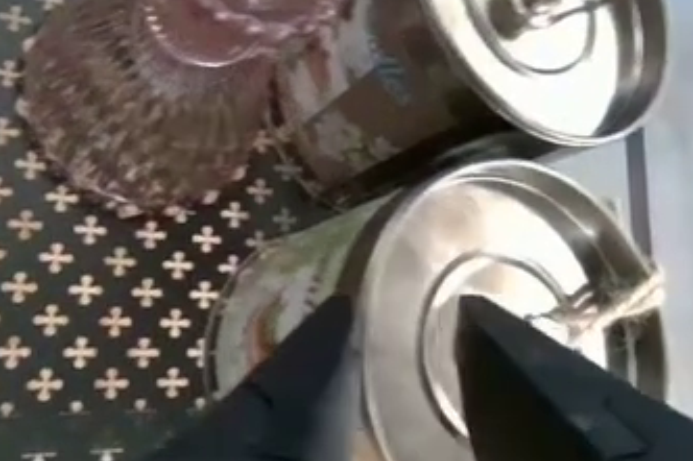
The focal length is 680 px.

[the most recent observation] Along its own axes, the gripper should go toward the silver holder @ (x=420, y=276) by 1 millimetre right and 4 millimetres up.
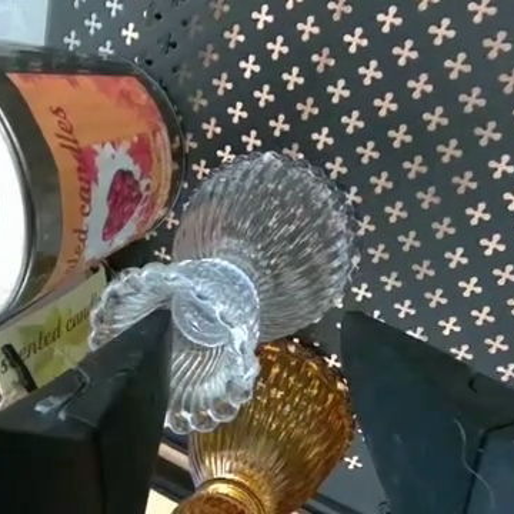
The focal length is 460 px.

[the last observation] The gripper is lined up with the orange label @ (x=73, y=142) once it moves 46 millimetres left and 44 millimetres up.
